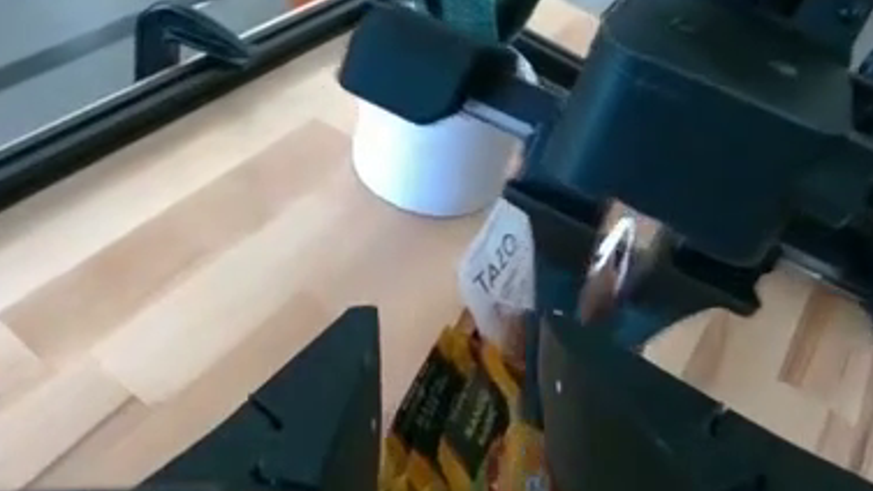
1. From the wrist camera view, how far is the green plant seen at x=431, y=160 from the fingertips in inches? Reply in plain English.
The Euclidean distance from the gripper fingertips to the green plant seen at x=431, y=160 is 12.0 inches.
